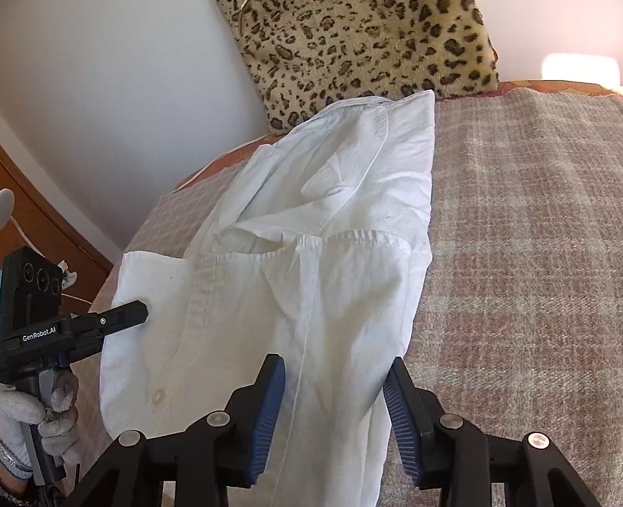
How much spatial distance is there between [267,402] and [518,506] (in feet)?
0.258

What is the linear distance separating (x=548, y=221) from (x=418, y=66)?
0.875 ft

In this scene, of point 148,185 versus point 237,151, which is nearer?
point 237,151

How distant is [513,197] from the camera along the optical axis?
0.164 metres

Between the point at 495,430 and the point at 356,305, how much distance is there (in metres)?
0.080

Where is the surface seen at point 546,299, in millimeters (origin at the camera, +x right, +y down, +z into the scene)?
(112, 19, 114)

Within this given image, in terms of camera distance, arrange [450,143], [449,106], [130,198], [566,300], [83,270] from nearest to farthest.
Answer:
[566,300], [450,143], [449,106], [130,198], [83,270]

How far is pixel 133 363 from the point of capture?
0.681ft

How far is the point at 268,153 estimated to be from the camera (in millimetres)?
360

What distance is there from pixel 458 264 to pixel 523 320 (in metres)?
0.050

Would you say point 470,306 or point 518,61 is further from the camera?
point 518,61

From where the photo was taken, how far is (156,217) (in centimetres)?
56.3

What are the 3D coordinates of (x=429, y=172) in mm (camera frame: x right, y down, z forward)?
(85, -61, 207)

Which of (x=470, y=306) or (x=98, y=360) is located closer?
(x=470, y=306)

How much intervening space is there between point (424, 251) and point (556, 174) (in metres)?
0.119

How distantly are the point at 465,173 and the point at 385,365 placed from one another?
161mm

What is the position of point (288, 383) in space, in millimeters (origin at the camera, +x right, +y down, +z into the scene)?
(-9, 50, 112)

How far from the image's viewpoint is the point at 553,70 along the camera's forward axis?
11.50 inches

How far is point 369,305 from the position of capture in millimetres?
118

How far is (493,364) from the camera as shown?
0.110 metres

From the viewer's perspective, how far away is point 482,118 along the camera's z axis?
237 mm

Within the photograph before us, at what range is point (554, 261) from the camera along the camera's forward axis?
0.403 feet

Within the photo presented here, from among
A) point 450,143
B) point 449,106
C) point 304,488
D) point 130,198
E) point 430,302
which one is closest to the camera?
point 304,488
